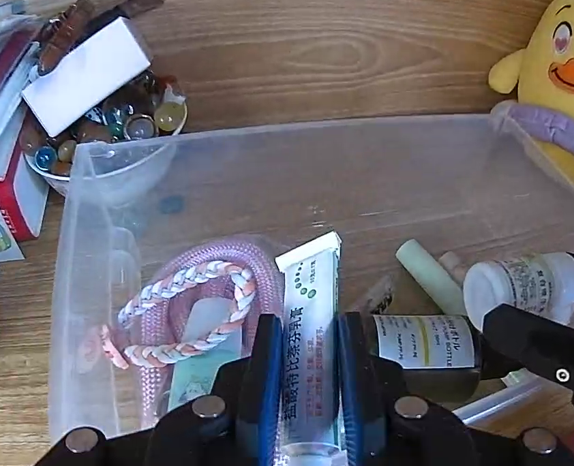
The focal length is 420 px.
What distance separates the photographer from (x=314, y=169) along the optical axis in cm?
23.1

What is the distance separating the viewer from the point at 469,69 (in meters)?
0.347

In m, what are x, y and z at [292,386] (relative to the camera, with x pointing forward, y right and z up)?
(0.108, 0.001, -0.042)

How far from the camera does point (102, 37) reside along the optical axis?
0.627 feet

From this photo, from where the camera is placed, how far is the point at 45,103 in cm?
19.7

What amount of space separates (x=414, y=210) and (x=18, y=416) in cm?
27.1

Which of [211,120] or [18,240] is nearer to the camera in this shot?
[18,240]

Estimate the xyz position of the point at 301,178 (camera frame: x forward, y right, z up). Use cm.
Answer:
(23.4, 0.8, 3.0)

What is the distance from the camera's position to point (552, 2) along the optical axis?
0.268 m

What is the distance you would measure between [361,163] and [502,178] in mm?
102

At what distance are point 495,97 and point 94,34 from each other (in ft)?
1.211

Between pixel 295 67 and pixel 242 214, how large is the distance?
13.7cm

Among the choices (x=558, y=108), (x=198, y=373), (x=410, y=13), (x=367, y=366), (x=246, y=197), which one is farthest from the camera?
(x=410, y=13)

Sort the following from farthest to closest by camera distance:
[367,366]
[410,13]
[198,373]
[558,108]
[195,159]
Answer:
1. [410,13]
2. [558,108]
3. [195,159]
4. [198,373]
5. [367,366]

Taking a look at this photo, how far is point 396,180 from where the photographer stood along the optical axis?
0.254 metres

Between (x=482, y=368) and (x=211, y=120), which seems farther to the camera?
(x=211, y=120)

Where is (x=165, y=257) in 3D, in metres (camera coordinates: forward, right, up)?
(0.238, -0.071, -0.014)

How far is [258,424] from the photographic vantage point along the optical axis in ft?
0.238

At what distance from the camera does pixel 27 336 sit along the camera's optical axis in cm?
19.6

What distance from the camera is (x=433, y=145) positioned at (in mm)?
238

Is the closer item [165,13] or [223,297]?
[223,297]

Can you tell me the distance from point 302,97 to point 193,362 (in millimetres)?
245

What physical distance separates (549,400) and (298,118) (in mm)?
279
